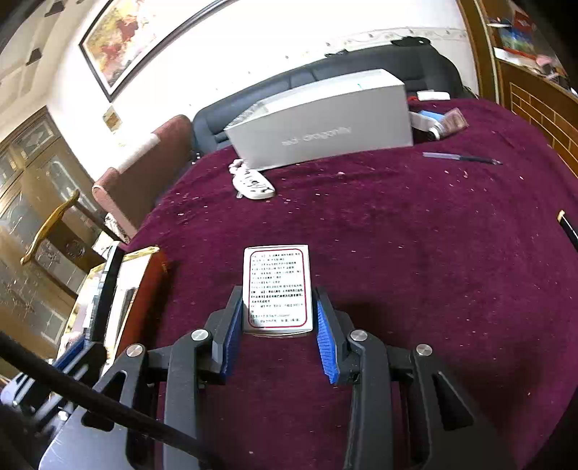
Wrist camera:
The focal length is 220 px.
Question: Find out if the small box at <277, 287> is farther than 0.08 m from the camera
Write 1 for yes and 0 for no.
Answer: 1

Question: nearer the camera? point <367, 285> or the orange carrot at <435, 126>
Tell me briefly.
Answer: I don't see any orange carrot in this image.

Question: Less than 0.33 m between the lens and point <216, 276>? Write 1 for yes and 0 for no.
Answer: 1

